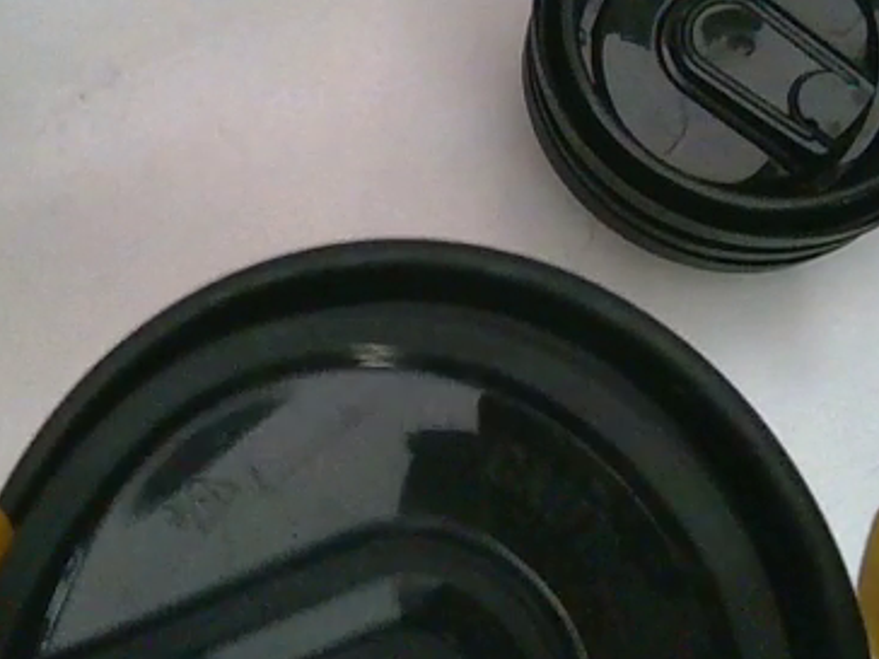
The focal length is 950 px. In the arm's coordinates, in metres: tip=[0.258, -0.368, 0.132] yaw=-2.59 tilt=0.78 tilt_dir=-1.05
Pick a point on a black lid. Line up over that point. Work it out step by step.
Black lid: pixel (375, 423)
Where the gripper would land: (438, 556)
Gap right in the image ≈ -0.007 m
Gap up in the image ≈ 0.014 m
Image right, in the arm's axes = (cos(yaw), sin(yaw)) = (cos(-2.59), sin(-2.59)) = (-0.852, -0.524)
Image up, in the arm's axes = (-sin(yaw), cos(yaw)) = (0.524, -0.852)
Move = gap right × image right + gap up × image up = -0.007 × (-0.852, -0.524) + 0.014 × (0.524, -0.852) = (0.013, -0.008) m
Target = tip + move = (0.258, -0.368) + (0.013, -0.008) = (0.271, -0.376) m
Distance to move = √(0.013² + (-0.008)²) = 0.015 m
Lined up before the move (within 0.02 m)? 0.015 < 0.02, so yes
